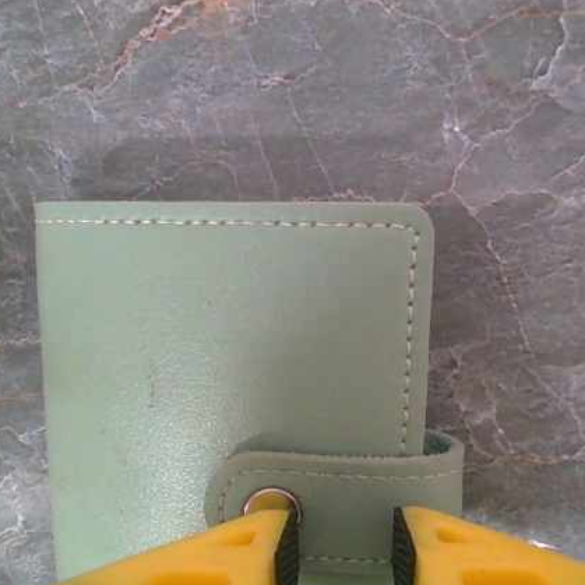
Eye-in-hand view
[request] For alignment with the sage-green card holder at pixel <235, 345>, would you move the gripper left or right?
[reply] Left
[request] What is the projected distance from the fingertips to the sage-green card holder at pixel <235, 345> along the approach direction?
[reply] Roughly 0.012 m
